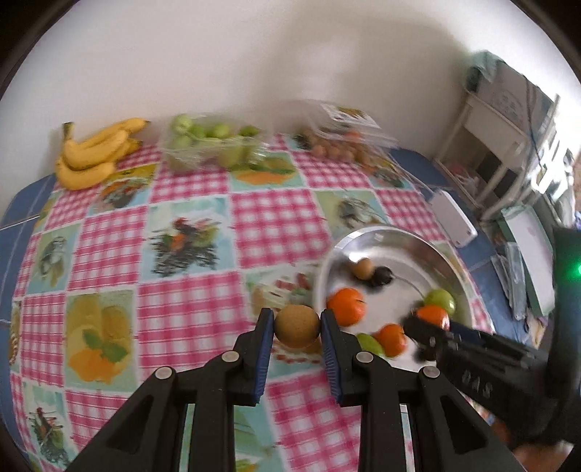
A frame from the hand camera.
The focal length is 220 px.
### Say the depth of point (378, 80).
37 cm.

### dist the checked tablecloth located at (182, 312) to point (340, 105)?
47 cm.

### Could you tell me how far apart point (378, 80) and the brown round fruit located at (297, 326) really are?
54 cm.

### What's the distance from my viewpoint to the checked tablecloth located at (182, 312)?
20 cm.

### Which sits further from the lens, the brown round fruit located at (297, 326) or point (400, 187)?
Point (400, 187).

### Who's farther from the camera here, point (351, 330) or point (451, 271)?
Point (451, 271).

